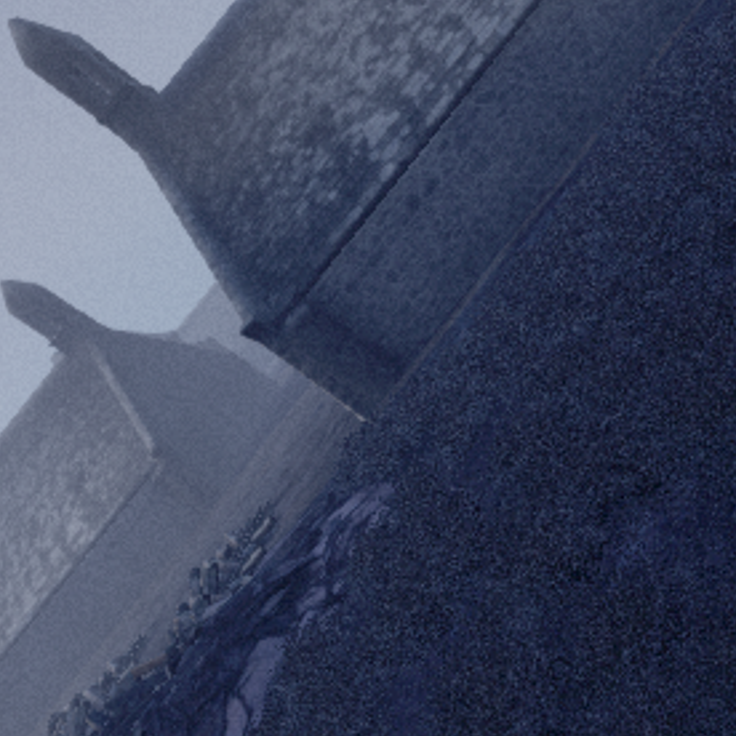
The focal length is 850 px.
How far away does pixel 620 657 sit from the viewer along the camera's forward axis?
17.1 feet

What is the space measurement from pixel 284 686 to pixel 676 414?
252 inches

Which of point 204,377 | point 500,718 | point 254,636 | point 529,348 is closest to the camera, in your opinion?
point 500,718

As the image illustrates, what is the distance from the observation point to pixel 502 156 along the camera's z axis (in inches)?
711

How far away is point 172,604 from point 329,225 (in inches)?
565

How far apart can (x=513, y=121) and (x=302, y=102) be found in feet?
18.3

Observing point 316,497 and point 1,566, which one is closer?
point 316,497

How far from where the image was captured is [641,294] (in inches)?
318

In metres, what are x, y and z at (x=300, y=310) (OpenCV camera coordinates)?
(-1.34, -1.36, 19.07)

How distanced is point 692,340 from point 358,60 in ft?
50.4

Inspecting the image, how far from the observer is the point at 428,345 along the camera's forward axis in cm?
1885

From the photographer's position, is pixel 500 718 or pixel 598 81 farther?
pixel 598 81

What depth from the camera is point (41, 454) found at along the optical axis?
42.6m

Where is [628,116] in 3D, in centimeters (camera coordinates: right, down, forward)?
(424, -413, 1307)

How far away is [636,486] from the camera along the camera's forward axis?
646cm

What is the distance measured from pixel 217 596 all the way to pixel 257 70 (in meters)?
12.4

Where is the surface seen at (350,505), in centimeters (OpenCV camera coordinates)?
(-15, 211, 1505)

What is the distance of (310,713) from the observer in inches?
374

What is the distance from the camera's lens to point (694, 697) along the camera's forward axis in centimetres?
429

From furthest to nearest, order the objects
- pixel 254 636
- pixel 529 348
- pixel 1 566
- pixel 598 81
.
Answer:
pixel 1 566 > pixel 598 81 > pixel 254 636 > pixel 529 348

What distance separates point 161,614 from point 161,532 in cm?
1001

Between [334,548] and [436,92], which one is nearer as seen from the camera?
[334,548]

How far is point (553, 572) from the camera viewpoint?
260 inches
